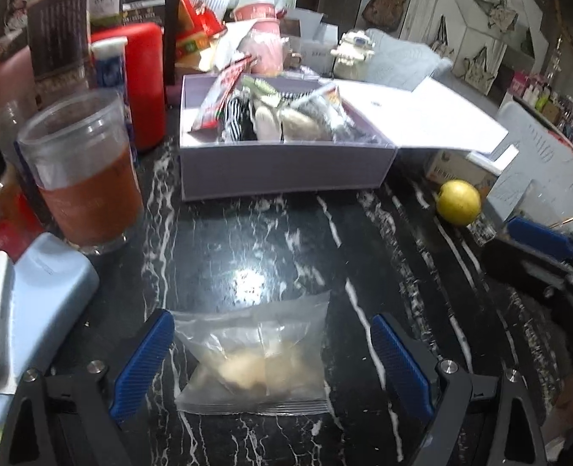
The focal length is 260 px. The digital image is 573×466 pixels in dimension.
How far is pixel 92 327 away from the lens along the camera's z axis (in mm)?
135

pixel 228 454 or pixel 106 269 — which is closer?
pixel 228 454

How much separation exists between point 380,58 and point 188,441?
100.7 cm

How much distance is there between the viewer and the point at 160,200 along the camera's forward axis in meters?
0.22

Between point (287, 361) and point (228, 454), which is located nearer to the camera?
point (228, 454)

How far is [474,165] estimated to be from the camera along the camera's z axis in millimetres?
305

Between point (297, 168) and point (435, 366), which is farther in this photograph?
point (297, 168)

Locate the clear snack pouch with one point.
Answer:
[253,354]

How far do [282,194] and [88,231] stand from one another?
18.2 cm

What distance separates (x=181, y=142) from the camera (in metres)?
0.19

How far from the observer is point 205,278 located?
0.599 feet

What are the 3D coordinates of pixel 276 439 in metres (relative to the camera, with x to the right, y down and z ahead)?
(-0.004, 0.122, 0.119)

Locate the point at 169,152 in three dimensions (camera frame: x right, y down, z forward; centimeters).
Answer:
(-13.7, -9.7, 27.6)

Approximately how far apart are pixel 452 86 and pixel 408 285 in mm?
2538

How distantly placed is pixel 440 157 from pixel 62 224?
0.45 m

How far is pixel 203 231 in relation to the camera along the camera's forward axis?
0.21 m

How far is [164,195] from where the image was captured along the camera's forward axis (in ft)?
0.75

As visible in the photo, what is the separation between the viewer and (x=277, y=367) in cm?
14.7
